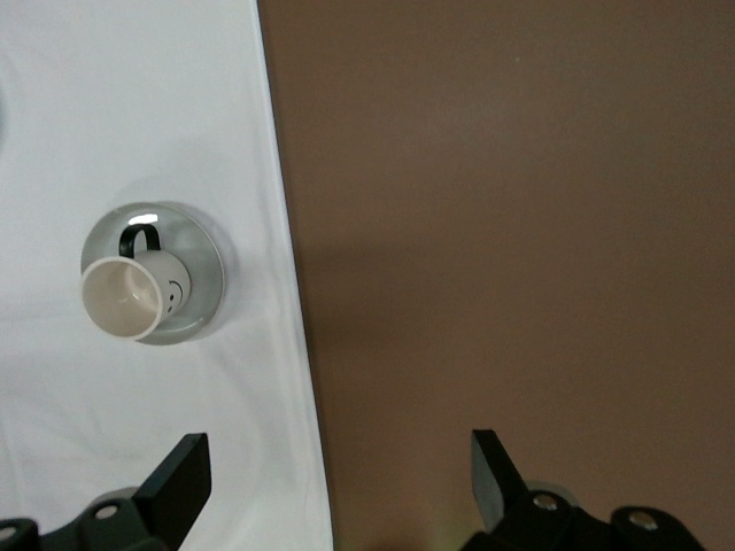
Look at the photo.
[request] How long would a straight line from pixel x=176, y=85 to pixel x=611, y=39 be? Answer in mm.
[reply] Measured in 3D, the distance from pixel x=176, y=85 to pixel x=611, y=39 is 489 millimeters.
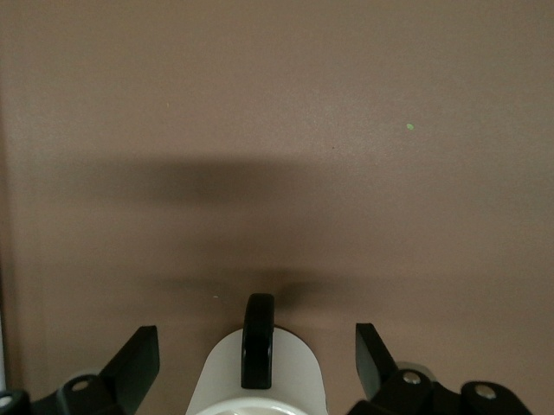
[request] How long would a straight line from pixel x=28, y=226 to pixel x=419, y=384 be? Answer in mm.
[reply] Measured in 3D, the distance from pixel x=28, y=226 to pixel x=419, y=384 is 261 millimeters.
